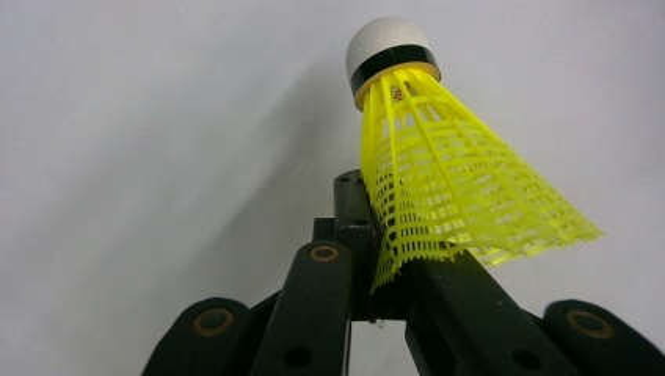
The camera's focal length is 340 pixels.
distance camera the spot at pixel (361, 310)
Tell me briefly.
=> Approximately 8.3 centimeters.
The spot at pixel (2, 148) is how far from the camera? Answer in a sentence.
=> It's about 14.6 centimeters away.
Estimate the distance from the camera to the spot at pixel (432, 340). Tell me briefly.
=> Estimated at 6.8 centimeters.
Looking from the camera, how much further away is the spot at pixel (639, 115) than the spot at pixel (82, 361)? Tell me briefly.
=> Approximately 2.6 centimeters.
distance from camera to the spot at pixel (24, 315)? Answer in a sentence.
=> The spot at pixel (24, 315) sits about 14.1 centimeters away.
